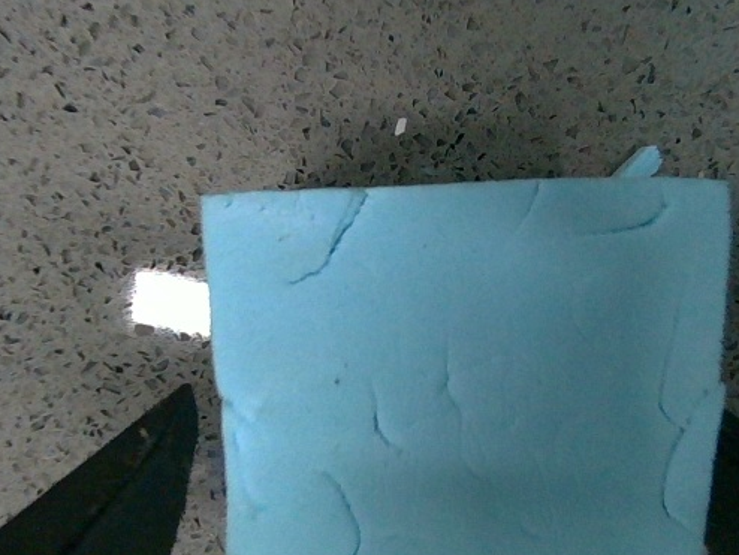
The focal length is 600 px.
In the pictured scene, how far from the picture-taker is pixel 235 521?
70mm

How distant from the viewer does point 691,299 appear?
64 millimetres

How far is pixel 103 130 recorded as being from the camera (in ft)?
0.390

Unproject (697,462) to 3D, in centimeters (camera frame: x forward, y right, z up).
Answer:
(6.7, 3.7, -2.1)

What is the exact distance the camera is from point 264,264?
64 millimetres

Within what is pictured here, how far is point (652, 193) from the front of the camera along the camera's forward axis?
6.2 cm

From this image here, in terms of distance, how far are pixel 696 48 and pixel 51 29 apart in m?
0.126

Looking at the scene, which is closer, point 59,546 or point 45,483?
point 59,546

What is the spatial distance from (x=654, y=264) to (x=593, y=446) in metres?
0.021

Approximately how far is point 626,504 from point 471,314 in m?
0.029

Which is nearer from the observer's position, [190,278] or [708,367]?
[708,367]

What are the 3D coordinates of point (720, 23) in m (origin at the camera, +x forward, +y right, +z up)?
(0.112, 0.067, 0.049)

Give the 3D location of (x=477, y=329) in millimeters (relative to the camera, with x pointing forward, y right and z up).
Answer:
(65, 12, -6)

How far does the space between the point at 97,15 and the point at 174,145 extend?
0.029 metres

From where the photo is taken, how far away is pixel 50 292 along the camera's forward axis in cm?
12.4

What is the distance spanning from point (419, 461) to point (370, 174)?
0.217 feet

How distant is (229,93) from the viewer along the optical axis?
117mm

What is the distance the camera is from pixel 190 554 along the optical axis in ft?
0.433

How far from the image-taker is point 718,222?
6.3cm

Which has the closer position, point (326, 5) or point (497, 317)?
point (497, 317)
